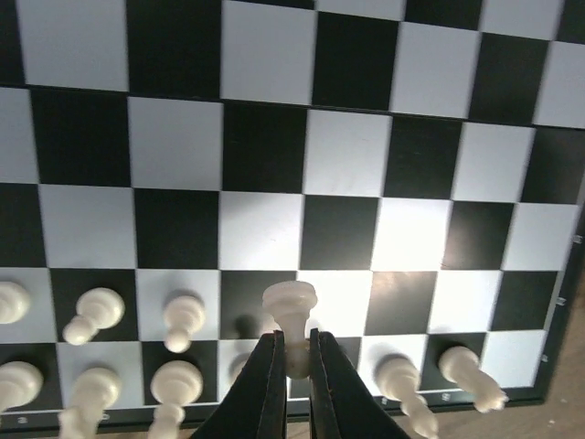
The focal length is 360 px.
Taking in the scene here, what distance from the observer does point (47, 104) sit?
0.12m

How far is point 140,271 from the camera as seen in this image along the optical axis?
13.8 centimetres

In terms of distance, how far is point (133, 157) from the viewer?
0.417 ft

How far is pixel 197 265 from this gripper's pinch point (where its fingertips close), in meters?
0.06

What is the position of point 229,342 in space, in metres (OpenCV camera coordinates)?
(-0.028, 0.051, 0.151)

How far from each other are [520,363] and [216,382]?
15.0cm

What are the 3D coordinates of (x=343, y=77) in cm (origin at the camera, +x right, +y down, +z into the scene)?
(1.7, -5.3, 13.0)

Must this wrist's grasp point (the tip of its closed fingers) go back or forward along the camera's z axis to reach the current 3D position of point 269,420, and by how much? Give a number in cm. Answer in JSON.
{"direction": "back", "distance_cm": 3.6}

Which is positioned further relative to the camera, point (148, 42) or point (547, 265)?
point (547, 265)

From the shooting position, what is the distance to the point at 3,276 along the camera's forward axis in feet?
0.43

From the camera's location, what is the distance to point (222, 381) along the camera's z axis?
0.15 m

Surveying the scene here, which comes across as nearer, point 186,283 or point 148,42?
point 148,42

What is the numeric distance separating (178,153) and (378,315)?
107 millimetres

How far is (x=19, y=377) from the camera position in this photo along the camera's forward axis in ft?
0.45

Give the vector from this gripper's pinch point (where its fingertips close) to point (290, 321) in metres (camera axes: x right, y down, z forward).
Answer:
(-0.002, -0.010, -0.005)

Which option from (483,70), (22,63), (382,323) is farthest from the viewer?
(382,323)

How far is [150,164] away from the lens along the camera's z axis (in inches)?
5.05

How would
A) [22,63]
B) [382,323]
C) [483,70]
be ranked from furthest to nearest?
[382,323]
[483,70]
[22,63]

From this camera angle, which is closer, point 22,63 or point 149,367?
point 22,63

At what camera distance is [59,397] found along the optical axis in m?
0.15

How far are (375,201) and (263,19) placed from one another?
0.08 m

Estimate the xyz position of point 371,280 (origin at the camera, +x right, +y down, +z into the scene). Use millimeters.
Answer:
(32, 25, 153)

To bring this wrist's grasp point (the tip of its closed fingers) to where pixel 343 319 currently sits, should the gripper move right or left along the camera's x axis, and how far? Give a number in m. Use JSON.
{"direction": "right", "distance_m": 0.020}

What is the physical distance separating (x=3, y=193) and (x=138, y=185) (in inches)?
1.80

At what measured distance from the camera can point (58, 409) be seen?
148 mm

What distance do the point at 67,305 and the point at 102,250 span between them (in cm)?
2.7

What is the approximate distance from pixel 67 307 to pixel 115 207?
0.04m
